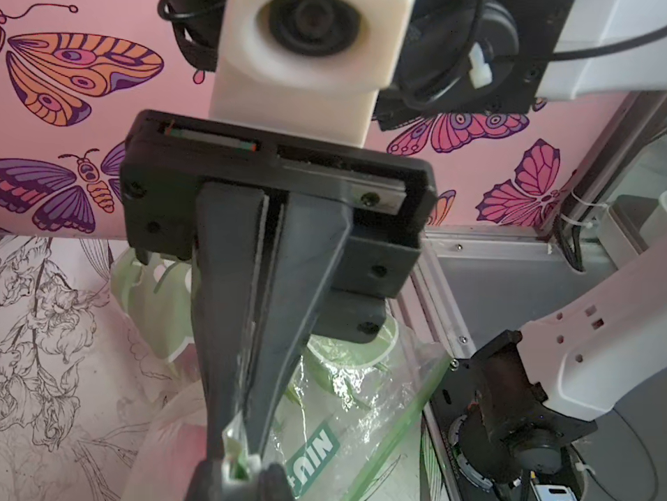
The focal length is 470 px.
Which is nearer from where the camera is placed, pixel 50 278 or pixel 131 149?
pixel 131 149

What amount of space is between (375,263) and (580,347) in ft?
0.91

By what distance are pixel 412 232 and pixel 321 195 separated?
42mm

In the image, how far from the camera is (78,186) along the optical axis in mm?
566

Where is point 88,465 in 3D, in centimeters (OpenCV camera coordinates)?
(-23.0, 18.8, 41.4)

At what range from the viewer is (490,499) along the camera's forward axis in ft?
1.62

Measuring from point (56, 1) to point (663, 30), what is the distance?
1.564ft

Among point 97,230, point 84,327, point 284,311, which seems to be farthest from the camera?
point 97,230

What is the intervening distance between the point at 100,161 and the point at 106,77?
4.41 inches

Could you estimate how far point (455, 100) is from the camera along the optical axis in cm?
19.9

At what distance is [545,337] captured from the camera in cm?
41.9

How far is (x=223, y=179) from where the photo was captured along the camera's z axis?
13.7 centimetres

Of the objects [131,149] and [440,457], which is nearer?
[131,149]

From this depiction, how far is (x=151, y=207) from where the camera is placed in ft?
0.48

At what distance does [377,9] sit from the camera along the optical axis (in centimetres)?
8.8

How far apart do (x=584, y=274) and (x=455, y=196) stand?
0.22 m

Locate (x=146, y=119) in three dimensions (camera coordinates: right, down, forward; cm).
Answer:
(-6.2, -4.1, 14.5)

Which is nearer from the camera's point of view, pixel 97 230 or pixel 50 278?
pixel 50 278

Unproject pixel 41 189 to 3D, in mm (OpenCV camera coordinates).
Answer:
(-386, -75, 557)

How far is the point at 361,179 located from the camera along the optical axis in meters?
0.16

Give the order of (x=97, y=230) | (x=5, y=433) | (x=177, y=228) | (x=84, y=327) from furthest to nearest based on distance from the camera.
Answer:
(x=97, y=230) → (x=84, y=327) → (x=5, y=433) → (x=177, y=228)

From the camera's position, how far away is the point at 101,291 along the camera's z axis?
53.2 centimetres

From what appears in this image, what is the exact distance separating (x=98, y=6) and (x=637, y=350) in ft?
1.74
